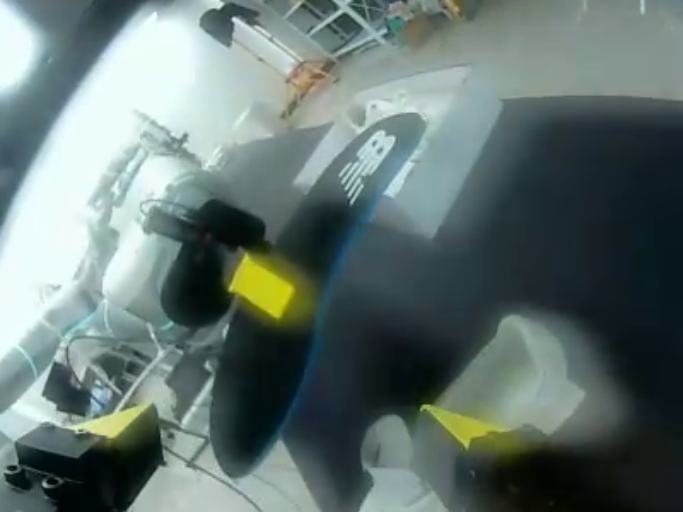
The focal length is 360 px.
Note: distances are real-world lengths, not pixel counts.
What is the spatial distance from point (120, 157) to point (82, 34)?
3.57 metres

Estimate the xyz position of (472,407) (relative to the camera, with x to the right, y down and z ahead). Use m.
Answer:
(0.120, 0.131, 0.287)

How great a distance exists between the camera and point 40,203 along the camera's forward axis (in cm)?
311.6

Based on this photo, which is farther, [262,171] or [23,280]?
[23,280]

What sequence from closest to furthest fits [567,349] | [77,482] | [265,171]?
[77,482] → [567,349] → [265,171]

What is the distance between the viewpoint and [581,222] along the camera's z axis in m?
0.35

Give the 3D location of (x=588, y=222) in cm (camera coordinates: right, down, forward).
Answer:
(28.8, -4.3, 34.6)

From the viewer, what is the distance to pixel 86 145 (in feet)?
11.04

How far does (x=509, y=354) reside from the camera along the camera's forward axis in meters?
0.27

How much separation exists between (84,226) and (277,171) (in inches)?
34.36

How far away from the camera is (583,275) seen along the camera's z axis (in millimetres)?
325

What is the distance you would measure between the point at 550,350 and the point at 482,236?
245 millimetres

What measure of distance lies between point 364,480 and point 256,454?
27.7 cm

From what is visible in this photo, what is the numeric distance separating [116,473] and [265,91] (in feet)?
16.73

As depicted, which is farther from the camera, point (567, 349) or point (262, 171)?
point (262, 171)

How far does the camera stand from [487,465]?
6.4 centimetres

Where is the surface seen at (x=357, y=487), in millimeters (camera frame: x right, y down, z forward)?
(29, 284, 382)

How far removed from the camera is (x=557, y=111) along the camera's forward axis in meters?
0.45

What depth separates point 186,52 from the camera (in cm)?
383.6

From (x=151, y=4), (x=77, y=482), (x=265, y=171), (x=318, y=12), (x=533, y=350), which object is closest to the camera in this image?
(x=77, y=482)

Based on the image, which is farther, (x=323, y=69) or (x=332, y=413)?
(x=323, y=69)

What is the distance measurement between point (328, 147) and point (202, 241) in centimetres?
61.9

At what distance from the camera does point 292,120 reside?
4725 mm
